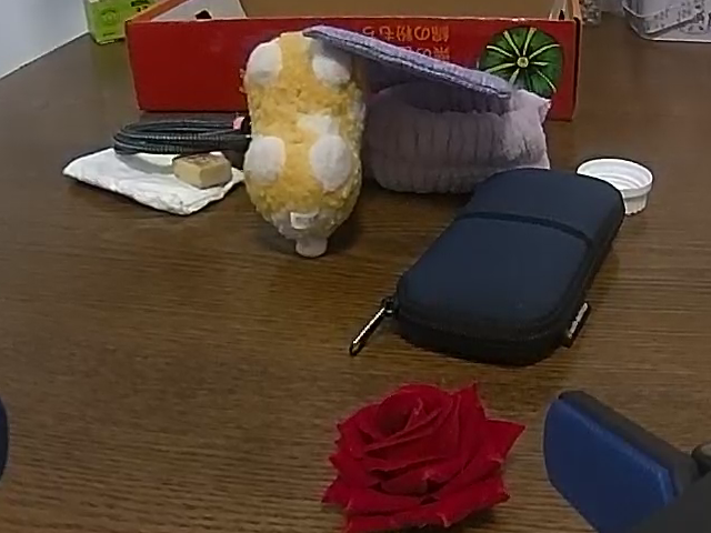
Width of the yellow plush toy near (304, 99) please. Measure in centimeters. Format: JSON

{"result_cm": 5.2}

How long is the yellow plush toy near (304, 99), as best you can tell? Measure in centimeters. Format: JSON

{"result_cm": 10.7}

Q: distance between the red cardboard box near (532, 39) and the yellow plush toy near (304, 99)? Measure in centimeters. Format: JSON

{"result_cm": 21.8}

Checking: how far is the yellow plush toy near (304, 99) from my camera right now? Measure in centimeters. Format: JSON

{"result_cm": 38.9}

